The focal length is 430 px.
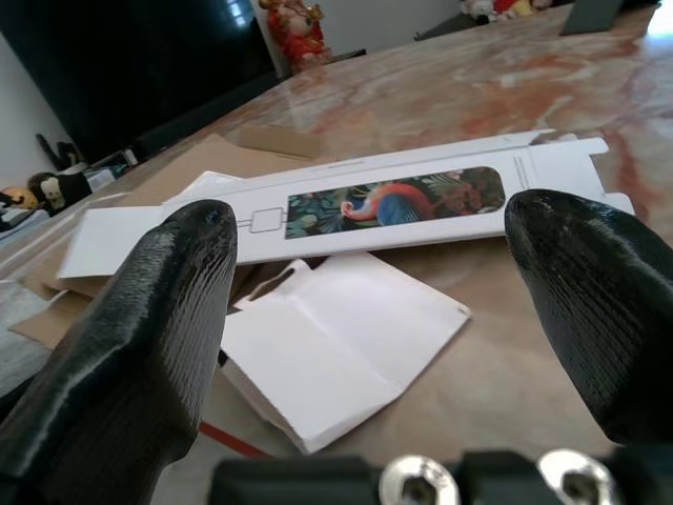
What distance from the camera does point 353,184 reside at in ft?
0.883

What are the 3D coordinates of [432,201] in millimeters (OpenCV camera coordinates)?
(55, -28, 243)

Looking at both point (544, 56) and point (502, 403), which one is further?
point (544, 56)

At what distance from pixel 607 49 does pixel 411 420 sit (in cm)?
49.5

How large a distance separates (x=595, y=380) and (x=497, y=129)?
0.341 m

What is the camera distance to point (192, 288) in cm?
6.9

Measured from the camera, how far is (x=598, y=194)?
0.215 meters

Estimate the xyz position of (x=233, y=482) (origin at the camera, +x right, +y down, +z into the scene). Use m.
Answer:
(-0.012, 0.027, 0.049)

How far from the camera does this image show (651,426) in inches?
2.41

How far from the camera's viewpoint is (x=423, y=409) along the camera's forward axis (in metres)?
0.162

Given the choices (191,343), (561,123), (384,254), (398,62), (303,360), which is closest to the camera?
(191,343)

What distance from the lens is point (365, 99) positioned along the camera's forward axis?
2.103ft

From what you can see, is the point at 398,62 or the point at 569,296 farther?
the point at 398,62

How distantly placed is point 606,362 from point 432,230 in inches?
6.53

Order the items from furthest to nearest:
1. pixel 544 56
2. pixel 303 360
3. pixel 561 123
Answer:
pixel 544 56
pixel 561 123
pixel 303 360

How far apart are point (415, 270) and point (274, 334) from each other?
3.39 inches

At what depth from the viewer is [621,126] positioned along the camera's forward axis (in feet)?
1.035

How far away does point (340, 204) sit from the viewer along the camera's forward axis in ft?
0.864

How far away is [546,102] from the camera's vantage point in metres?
0.392

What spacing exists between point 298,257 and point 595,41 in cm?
48.5

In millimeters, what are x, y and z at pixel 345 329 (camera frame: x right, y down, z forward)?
(5, 38, 205)

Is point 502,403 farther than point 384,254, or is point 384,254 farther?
point 384,254

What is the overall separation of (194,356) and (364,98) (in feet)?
2.091
